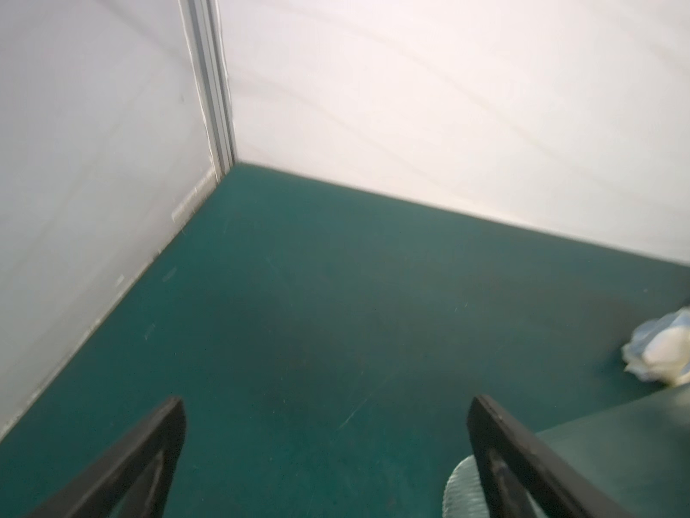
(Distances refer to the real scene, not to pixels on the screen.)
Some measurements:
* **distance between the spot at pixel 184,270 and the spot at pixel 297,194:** 7.4 inches.
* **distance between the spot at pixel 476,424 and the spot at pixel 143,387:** 10.2 inches.
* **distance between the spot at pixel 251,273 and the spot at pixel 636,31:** 16.8 inches.
